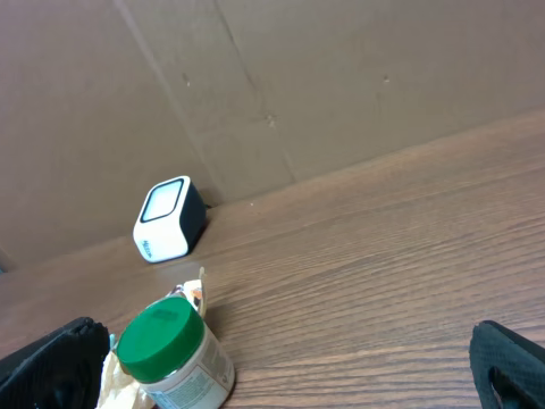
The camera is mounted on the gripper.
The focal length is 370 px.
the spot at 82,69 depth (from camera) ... 63.2 centimeters.
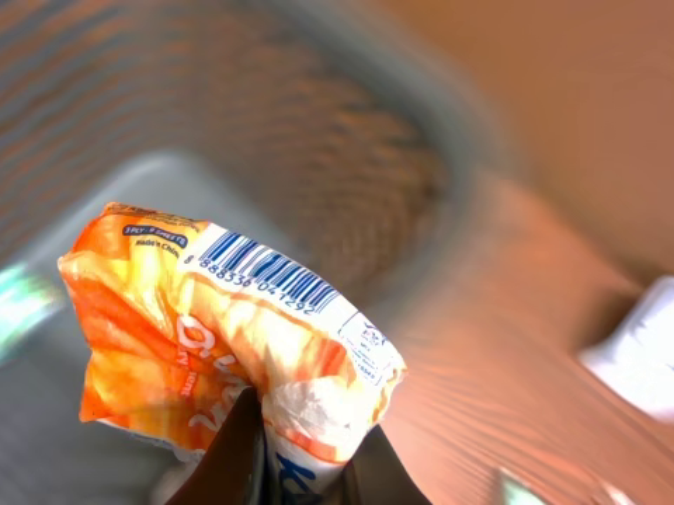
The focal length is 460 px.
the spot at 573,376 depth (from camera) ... 55.4 centimeters.
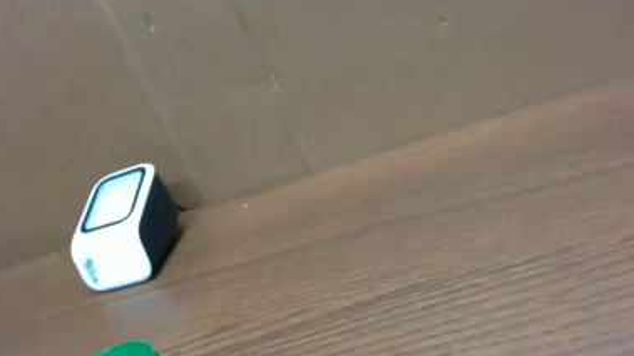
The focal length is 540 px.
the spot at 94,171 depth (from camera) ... 70.2 centimeters.
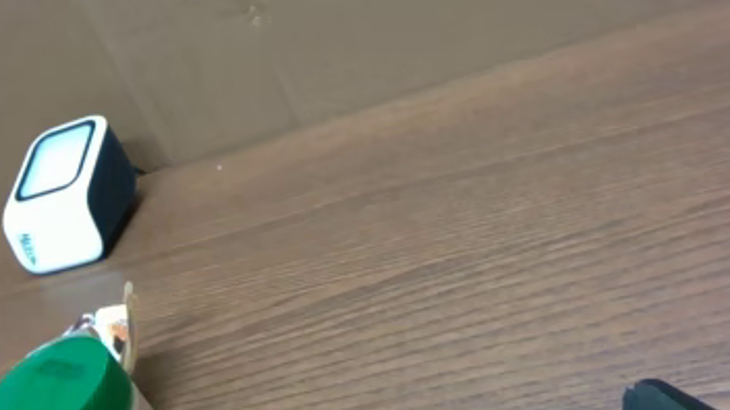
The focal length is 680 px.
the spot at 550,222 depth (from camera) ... 40.3 centimeters.
